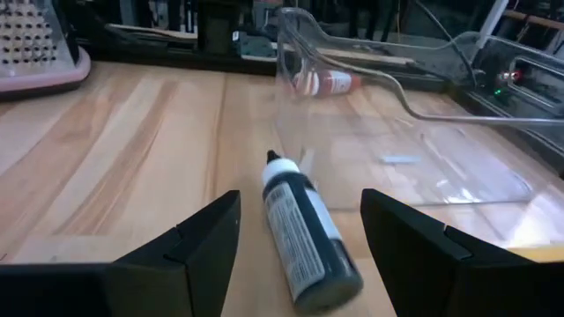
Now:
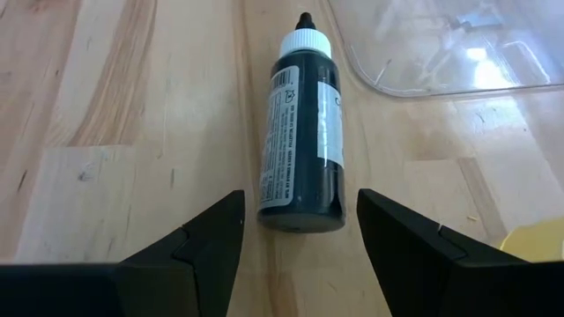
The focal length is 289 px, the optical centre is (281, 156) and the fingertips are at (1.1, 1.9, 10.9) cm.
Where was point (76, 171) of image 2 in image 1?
[50, 254]
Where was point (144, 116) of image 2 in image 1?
[123, 215]
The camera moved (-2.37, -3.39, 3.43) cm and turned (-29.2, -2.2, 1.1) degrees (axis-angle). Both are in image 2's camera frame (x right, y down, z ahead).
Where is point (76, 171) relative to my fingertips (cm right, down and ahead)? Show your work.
Same point in image 1: (50, 254)
Lens distortion: small
Without the rotation = (50, 254) rotated by (29.2, 2.2, -1.1) degrees = (77, 106)
Shift in y = 106 - 171 = -65 px
Pixels from centre = 106 - 156 = -50 px
Depth = (focal length * move down - pixels from centre * move ahead) / shift = (289 * (-3.39) - (-50) * 3.43) / (-65) = (-979.71 - (-171.5)) / (-65) = -808.21 / (-65) = 12.4 cm
Right of the camera = (x - centre x) * depth / focal length = (76 - 281) * 12.4 / 289 = -8.8 cm
Down from the camera = (y - centre y) * depth / focal length = (171 - 156) * 12.4 / 289 = 0.6 cm
From the fingertips = (right, down, depth) - fingertips = (-8.8, 0.6, 12.4) - (1.1, 1.9, 10.9) = (-9.9, -1.3, 1.5) cm
Is that point where the fingertips would close? no
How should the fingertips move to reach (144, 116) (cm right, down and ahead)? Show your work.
Same point in image 1: (123, 215)
Lens distortion: small
Without the rotation = (123, 215) rotated by (29.2, 2.2, -1.1) degrees = (133, 67)
Shift in y = 67 - 116 = -49 px
Pixels from centre = 67 - 156 = -89 px
Depth = (focal length * move down - pixels from centre * move ahead) / shift = (289 * (-3.39) - (-89) * 3.43) / (-49) = (-979.71 - (-305.27)) / (-49) = -674.44 / (-49) = 13.8 cm
Right of the camera = (x - centre x) * depth / focal length = (144 - 281) * 13.8 / 289 = -6.5 cm
Down from the camera = (y - centre y) * depth / focal length = (116 - 156) * 13.8 / 289 = -1.9 cm
From the fingertips = (right, down, depth) - fingertips = (-6.5, -1.9, 13.8) - (1.1, 1.9, 10.9) = (-7.6, -3.8, 2.9) cm
Is that point where the fingertips would close? no
